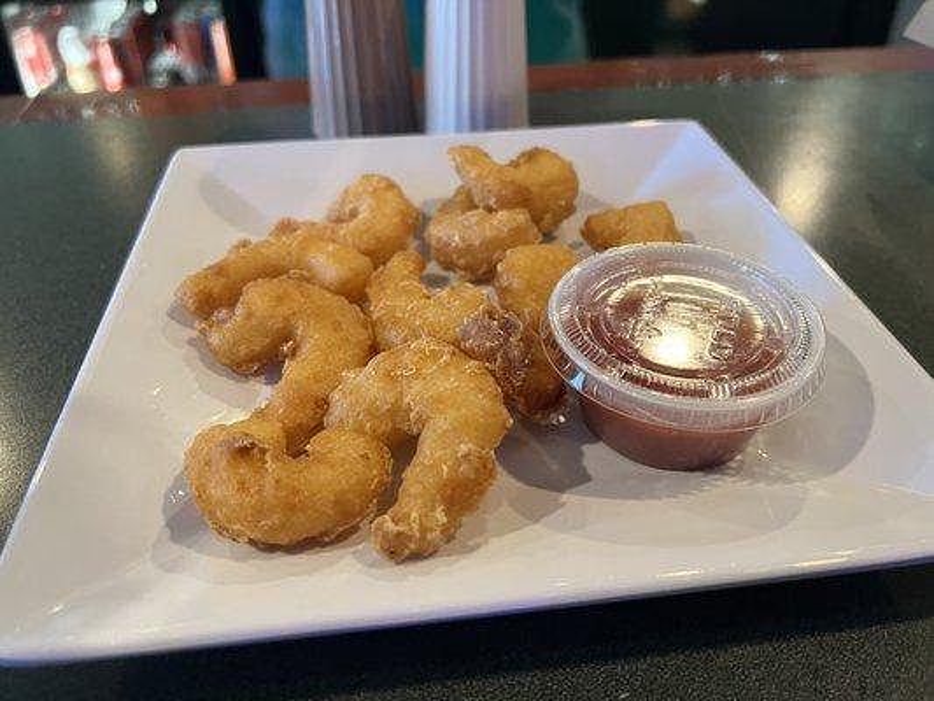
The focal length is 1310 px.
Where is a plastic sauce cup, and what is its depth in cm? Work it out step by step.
Pixel: (682, 349)
Edge pixels: (542, 328), (822, 370)
Span in the image = √((822 - 542)² + (370 - 328)²) = 283 px
Physical span ≈ 6.8 cm
Distance from the camera = focal length × physical span / span in the image = 1310 × 6.8 / 283 = 31.5 cm
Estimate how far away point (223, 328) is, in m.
0.338
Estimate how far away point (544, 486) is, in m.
0.309
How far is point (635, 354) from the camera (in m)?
0.313
